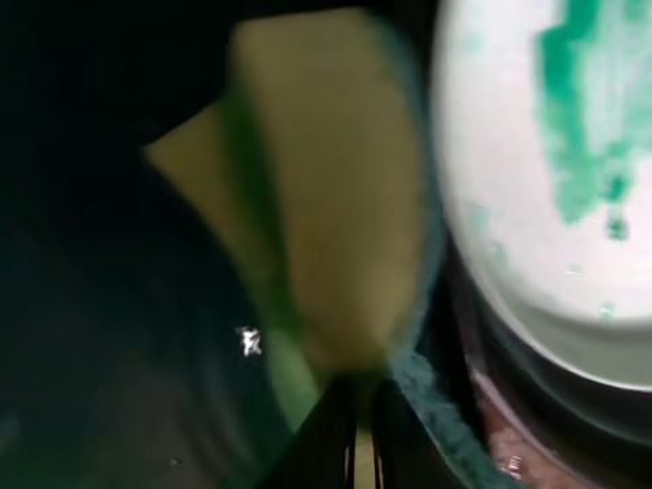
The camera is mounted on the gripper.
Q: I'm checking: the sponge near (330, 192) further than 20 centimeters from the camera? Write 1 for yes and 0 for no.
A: 0
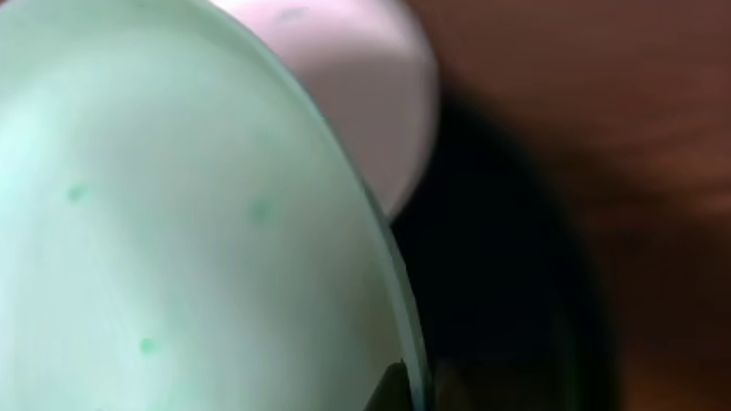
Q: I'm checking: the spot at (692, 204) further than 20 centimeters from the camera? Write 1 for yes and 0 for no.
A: 1
